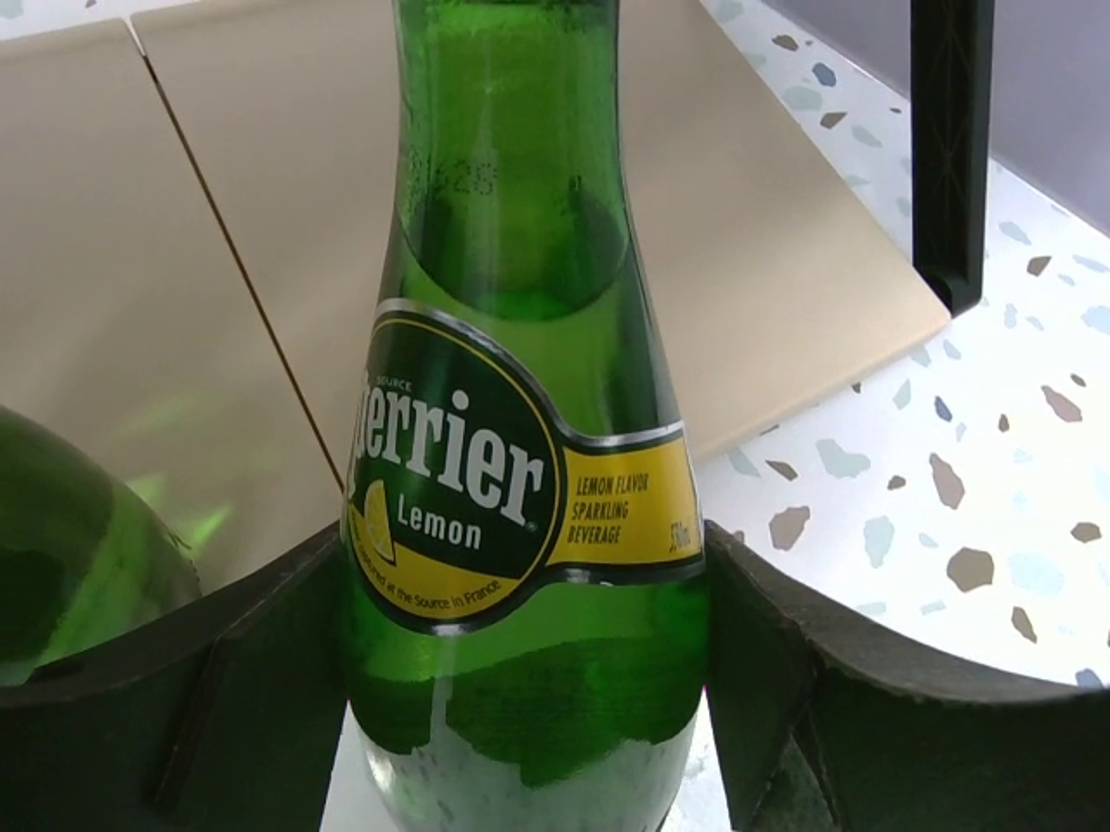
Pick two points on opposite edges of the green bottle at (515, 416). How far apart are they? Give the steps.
Actual size ~ 4.5 cm
Endpoints: (358, 416), (679, 416)
Size in pixels = 679 - 358 = 321 px
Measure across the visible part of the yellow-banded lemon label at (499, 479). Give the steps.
Actual size ~ 5.0 cm
Endpoints: (352, 457), (697, 509)
Size in pixels = sqrt((697 - 352)**2 + (509 - 457)**2) = 349 px
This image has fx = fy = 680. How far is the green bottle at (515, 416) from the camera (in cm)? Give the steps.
Depth = focal length * actual size / size in pixels = 680 * 4.5 / 321 = 9.5 cm
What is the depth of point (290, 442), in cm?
20.3
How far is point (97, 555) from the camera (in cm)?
12.1
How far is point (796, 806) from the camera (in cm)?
8.2
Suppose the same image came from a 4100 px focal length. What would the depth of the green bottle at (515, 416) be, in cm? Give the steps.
Depth = focal length * actual size / size in pixels = 4100 * 4.5 / 321 = 57.5 cm
